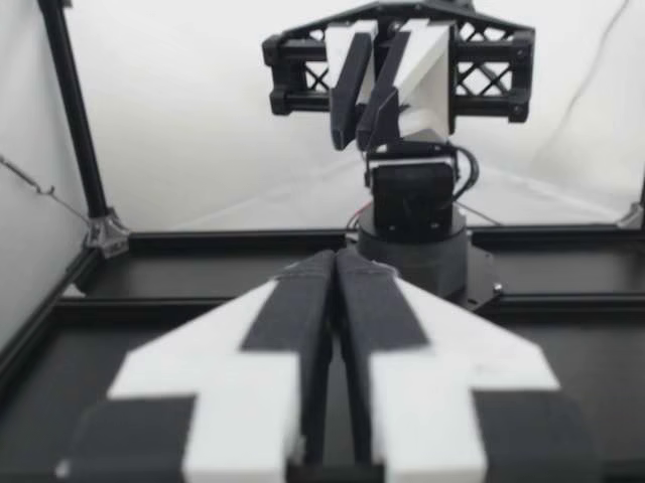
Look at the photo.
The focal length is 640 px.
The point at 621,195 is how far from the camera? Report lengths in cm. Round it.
77 cm.

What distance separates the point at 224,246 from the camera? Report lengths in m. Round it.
0.69 m.

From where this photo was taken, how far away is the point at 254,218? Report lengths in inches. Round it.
31 in.

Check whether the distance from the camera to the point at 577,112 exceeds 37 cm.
Yes.

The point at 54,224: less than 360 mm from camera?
No.

